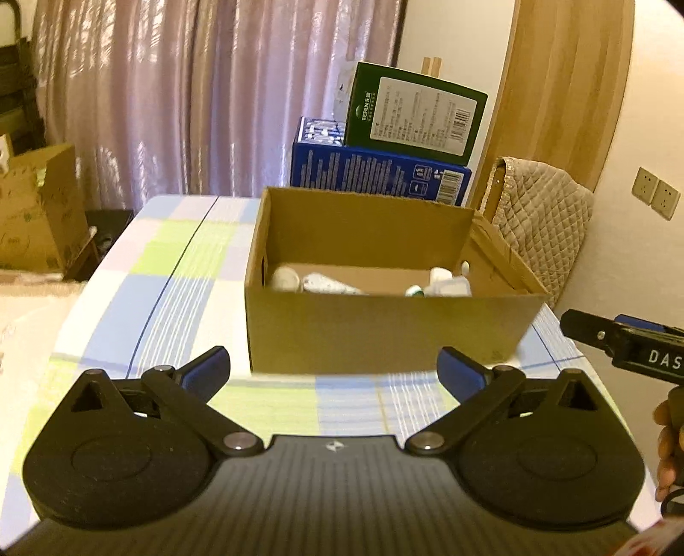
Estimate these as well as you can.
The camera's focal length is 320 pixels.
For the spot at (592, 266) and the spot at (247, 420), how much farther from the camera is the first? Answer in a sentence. Depth-wise, the spot at (592, 266) exceeds the spot at (247, 420) by 499 millimetres.
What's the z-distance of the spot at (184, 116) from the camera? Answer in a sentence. The image puts the spot at (184, 116) at a depth of 1209 millimetres.
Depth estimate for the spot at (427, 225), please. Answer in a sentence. The estimated depth of the spot at (427, 225) from the camera is 486 millimetres.
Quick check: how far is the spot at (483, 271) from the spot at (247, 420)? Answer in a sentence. The distance of the spot at (483, 271) from the spot at (247, 420) is about 388 millimetres.
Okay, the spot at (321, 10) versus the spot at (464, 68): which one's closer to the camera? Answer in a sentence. Of the two, the spot at (321, 10) and the spot at (464, 68), the one nearest the camera is the spot at (464, 68).
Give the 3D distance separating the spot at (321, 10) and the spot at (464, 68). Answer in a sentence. The spot at (321, 10) and the spot at (464, 68) are 760 millimetres apart.
